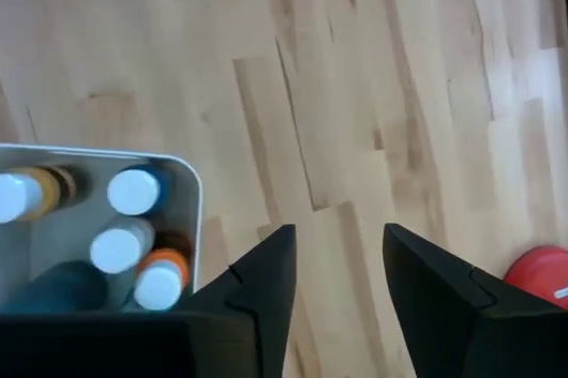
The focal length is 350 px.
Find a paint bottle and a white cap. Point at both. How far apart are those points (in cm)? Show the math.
Paint bottle: pixel (121, 244), depth ~ 20.7 cm
White cap: pixel (8, 192), depth ~ 18.9 cm
Offset in the image plane ~ 6.2 cm
Depth offset = 20.7 - 18.9 = 1.8 cm
Straight-line distance = sqrt(offset in the image plane**2 + depth offset**2) = sqrt(6.2**2 + 1.8**2) = 6.5 cm
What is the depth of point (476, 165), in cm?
39.7
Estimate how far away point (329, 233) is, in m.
0.353
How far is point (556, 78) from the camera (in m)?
0.420
